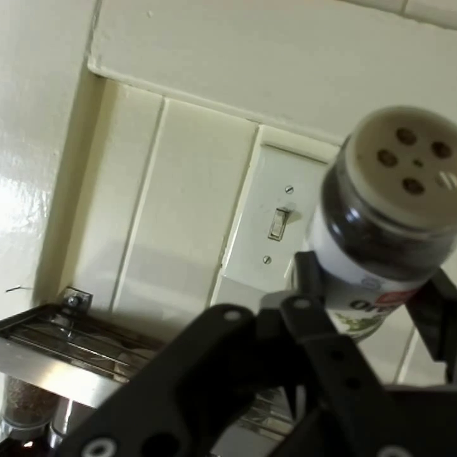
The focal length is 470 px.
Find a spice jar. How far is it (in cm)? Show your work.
Location: (391, 238)
Opposite edges: (325, 175), (443, 261)
Apparent size = √((443 - 325)² + (261 - 175)²) = 146 px
Real size ≈ 4.1 cm
Depth = focal length · real size / apparent size = 470 · 4.1 / 146 = 13.2 cm
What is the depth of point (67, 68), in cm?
35.3
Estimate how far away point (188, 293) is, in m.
0.37
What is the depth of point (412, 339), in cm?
36.1
